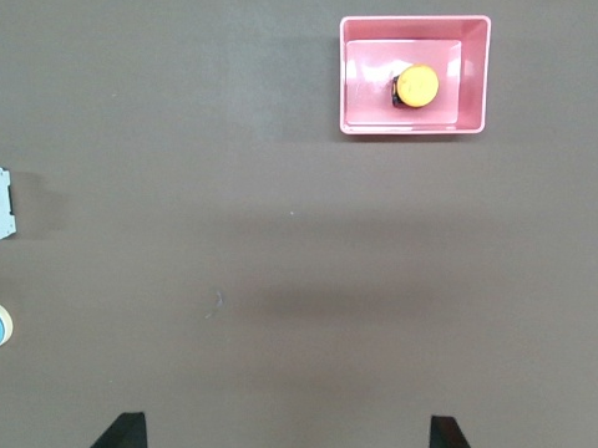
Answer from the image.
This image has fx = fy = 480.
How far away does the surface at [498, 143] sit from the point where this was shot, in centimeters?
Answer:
Approximately 54.8 cm
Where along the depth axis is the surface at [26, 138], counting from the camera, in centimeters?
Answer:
Approximately 57.2 cm
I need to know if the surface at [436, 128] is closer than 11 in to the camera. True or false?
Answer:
False
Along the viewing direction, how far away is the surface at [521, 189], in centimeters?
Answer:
Approximately 55.6 cm
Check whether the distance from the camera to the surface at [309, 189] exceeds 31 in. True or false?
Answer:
False
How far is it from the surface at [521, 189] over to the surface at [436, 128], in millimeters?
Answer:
Approximately 133 mm
